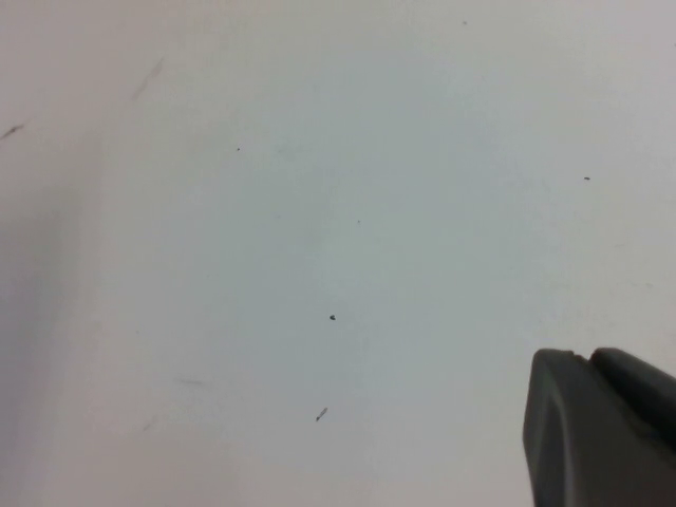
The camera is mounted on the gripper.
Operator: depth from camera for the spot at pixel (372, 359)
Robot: ~29.1 cm
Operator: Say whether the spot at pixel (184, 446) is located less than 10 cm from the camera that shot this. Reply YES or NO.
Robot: NO
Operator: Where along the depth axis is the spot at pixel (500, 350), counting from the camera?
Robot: ~28.3 cm
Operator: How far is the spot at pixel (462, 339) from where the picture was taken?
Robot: ~29.0 cm
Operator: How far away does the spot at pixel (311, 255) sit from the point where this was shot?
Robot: ~33.4 cm
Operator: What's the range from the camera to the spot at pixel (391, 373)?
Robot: ~28.5 cm
